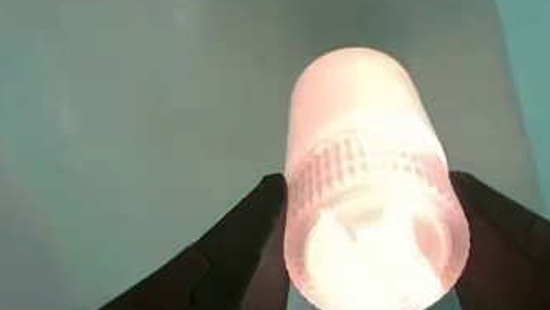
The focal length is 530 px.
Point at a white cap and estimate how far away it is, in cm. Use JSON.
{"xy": [369, 155], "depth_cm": 9.5}
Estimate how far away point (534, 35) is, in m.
0.151
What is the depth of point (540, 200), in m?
0.170
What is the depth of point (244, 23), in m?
0.159
